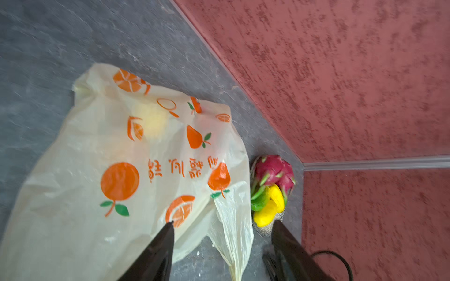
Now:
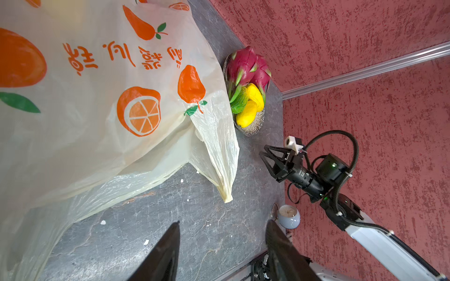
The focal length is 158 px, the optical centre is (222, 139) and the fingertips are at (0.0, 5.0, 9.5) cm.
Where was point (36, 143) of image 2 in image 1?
[121, 238]
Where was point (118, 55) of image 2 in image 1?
[176, 170]
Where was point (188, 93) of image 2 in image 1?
[215, 182]
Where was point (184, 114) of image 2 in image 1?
[209, 197]
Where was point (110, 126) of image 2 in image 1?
[159, 225]
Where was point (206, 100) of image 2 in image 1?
[229, 188]
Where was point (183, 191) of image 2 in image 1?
[197, 264]
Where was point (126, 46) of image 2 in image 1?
[182, 163]
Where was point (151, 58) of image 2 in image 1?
[195, 166]
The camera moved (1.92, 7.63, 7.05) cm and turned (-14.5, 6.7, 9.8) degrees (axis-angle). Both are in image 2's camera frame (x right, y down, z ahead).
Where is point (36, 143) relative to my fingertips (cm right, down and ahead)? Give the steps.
In image 1: (121, 238)
Lens distortion: small
With the camera's turn undone = (121, 238) rotated by (14.5, -6.7, -9.8) degrees = (123, 210)
Shift in x = 123 − 36 = 87 px
Pixels from centre = 123 − 222 = -99 px
Depth = (focal length × move right − pixels from centre × move ahead) / shift = (158 × 1.92 − (-99) × 7.05) / 87 = (303.36 − (-697.95)) / 87 = 1001.31 / 87 = 11.5 cm
Right of the camera ≈ -13.7 cm
Down from the camera ≈ 0.3 cm
Offset = (right, down, depth) − fingertips = (-13.7, 0.3, 11.5) − (0.0, 5.0, 9.5) = (-13.7, -4.7, 2.0) cm
Would closing now pinch that exact spot? no
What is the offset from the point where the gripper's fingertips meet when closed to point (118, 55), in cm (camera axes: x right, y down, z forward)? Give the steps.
In image 1: (176, 170)
Lens distortion: small, but non-square pixels can throw off triangulation
Depth by eye ≈ 16.9 cm
Right of the camera ≈ -11.2 cm
Down from the camera ≈ -8.4 cm
Offset = (right, down, depth) − fingertips = (-11.2, -8.4, 16.9) − (0.0, 5.0, 9.5) = (-11.2, -13.4, 7.4) cm
Would closing now pinch that exact spot? no
